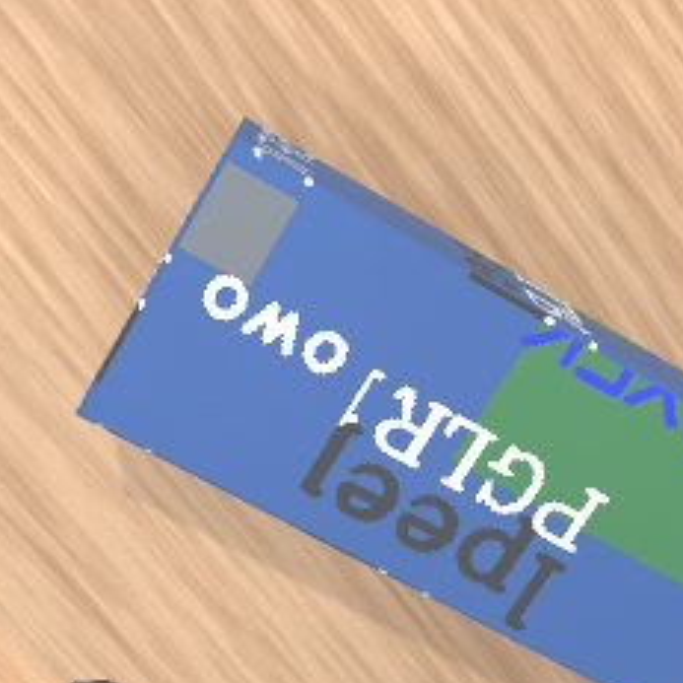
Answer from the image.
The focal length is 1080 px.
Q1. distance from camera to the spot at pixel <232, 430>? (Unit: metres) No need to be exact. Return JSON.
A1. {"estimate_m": 0.16}

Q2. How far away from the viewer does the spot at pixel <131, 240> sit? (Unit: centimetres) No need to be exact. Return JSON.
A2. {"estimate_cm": 17}

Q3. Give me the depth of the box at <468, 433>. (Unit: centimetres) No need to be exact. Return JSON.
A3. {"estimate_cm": 16}

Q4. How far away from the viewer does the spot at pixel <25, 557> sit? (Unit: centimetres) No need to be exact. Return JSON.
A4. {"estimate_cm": 19}

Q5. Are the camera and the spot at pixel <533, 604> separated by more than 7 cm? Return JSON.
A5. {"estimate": true}

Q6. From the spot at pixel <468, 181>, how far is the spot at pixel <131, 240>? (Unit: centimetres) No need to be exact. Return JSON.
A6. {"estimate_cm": 5}

